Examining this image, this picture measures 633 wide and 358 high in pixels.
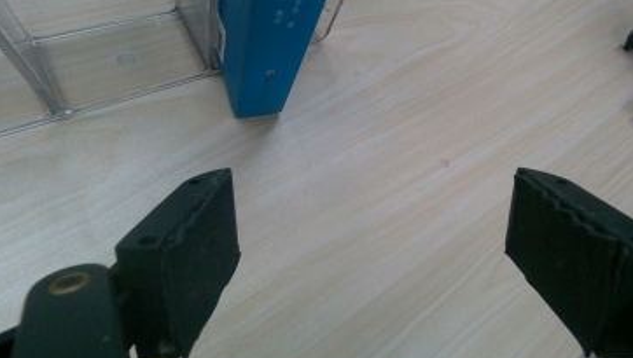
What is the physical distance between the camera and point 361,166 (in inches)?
9.28

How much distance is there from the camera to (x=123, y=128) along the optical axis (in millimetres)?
204

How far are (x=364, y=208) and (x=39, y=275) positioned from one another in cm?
16.3

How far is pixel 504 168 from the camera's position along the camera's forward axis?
26.8 centimetres

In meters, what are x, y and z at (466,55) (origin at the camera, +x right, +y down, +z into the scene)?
(0.118, -0.098, 0.290)

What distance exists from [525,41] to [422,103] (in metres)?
0.14

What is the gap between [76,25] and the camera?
21.2 centimetres

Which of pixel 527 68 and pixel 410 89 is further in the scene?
pixel 527 68

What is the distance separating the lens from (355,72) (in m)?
0.26

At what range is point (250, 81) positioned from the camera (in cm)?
19.0

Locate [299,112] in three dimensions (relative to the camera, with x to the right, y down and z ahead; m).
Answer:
(-0.010, -0.041, 0.234)

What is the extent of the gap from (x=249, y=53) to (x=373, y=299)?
14.6 cm

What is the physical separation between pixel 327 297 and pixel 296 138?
0.09 meters

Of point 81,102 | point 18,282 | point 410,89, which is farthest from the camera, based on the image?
point 410,89

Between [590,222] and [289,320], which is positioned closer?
[590,222]

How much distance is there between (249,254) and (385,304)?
8.2 cm

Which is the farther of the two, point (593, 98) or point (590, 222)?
point (593, 98)

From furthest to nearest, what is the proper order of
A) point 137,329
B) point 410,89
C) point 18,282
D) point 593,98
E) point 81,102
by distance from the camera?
point 593,98 → point 410,89 → point 81,102 → point 18,282 → point 137,329

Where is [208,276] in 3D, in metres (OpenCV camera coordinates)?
(-0.022, 0.020, 0.081)

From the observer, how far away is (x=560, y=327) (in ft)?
0.80

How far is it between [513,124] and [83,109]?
28.5 cm

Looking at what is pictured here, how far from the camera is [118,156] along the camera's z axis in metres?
0.20

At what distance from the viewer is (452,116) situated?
269 millimetres
